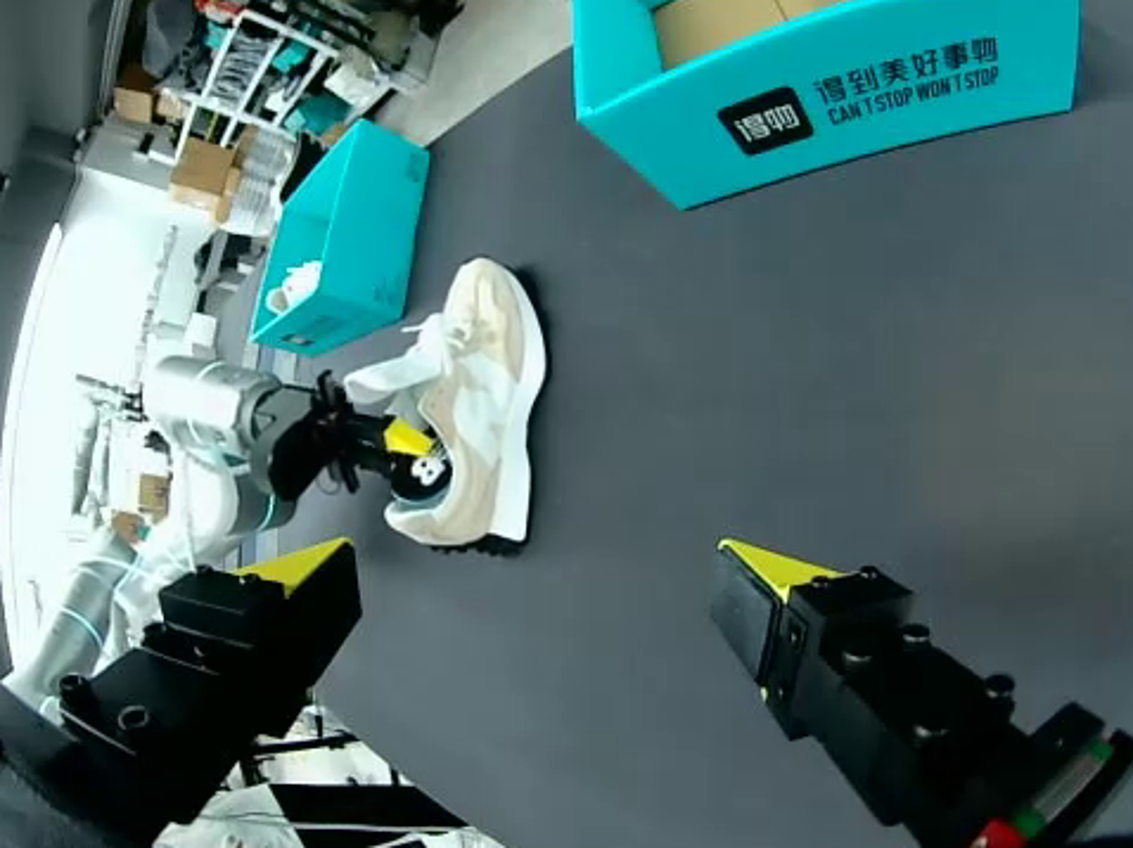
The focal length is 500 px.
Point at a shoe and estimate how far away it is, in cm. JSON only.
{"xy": [470, 375], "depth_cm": 43.6}
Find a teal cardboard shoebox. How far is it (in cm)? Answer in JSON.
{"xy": [771, 31], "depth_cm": 21.0}
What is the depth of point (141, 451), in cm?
334.4
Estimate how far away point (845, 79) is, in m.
0.225
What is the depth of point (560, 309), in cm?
47.7
